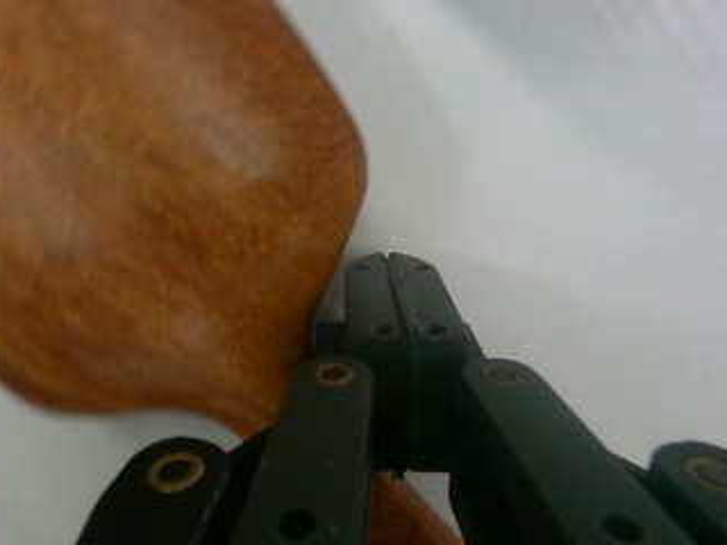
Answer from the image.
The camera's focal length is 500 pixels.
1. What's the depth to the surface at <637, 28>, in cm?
11.5 centimeters
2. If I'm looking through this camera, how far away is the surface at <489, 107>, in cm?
11.5 centimeters
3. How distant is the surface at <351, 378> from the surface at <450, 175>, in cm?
6.2 centimeters
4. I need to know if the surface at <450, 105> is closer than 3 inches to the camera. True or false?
False
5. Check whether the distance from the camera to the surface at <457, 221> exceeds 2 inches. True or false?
True
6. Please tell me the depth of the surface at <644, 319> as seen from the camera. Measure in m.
0.111 meters
